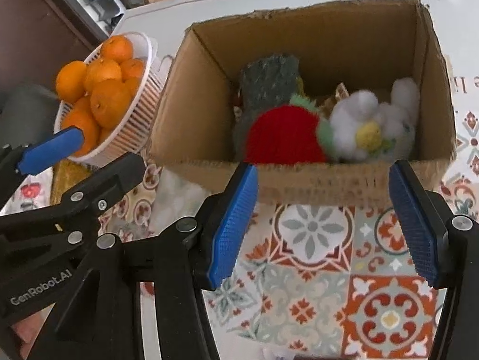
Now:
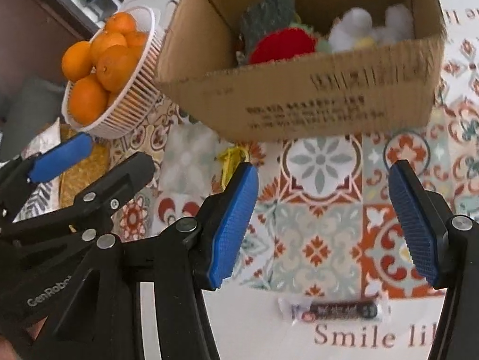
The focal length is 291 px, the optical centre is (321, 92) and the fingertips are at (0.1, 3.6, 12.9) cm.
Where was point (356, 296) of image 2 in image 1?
[337, 353]
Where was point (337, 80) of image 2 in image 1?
[336, 181]
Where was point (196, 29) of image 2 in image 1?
[193, 87]
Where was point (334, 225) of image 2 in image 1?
[321, 289]
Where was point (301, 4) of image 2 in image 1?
[306, 66]
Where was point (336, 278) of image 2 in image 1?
[319, 337]
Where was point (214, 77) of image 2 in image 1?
[211, 167]
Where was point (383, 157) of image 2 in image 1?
[374, 230]
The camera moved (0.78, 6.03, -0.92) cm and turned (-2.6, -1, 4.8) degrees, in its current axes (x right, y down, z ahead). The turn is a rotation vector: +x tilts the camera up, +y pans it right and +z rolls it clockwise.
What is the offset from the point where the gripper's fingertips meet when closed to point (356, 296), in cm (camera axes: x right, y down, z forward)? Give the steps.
Match in image 1: (337, 353)
Lens distortion: too large to triangulate
Depth ≈ 23.0 cm
Right of the camera ≈ 3.4 cm
Down from the camera ≈ 19.7 cm
Offset = (right, down, depth) − fingertips = (3.4, 19.7, 23.0) − (0.1, 3.6, 12.9) = (3.3, 16.1, 10.1) cm
Between the fingers? no
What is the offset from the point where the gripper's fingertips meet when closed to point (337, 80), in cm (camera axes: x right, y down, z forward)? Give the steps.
Match in image 1: (336, 181)
Lens distortion: small
Corrected for the turn = (336, 181) rotated by (2.6, 1, -4.8) degrees = (348, 165)
Shift in y = 165 − 80 = 85 px
Pixels from centre = 165 − 92 = 73 px
Depth = (focal length × move down − pixels from centre × move ahead) ÷ shift = (291 × 6.03 − 73 × (-0.92)) ÷ 85 = (1754.73 − (-67.16)) ÷ 85 = 1821.89 ÷ 85 = 21.4 cm
Right of the camera = (x − centre x) × depth ÷ focal length = (337 − 321) × 21.4 ÷ 291 = 1.2 cm
Down from the camera = (y − centre y) × depth ÷ focal length = (80 − 92) × 21.4 ÷ 291 = -0.9 cm
Offset = (right, down, depth) − fingertips = (1.2, -0.9, 21.4) − (0.1, 3.6, 12.9) = (1.1, -4.5, 8.5) cm
Between the fingers? no
